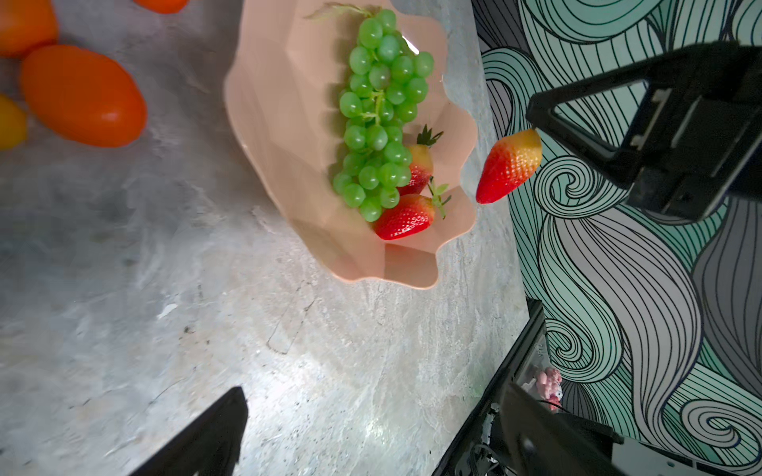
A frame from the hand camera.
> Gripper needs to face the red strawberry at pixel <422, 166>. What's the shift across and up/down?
Right by 0.05 m, up by 0.03 m.
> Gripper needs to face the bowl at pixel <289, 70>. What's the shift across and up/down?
Left by 0.06 m, up by 0.11 m.
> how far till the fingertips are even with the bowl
0.17 m.
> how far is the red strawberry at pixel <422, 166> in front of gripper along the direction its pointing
0.20 m.
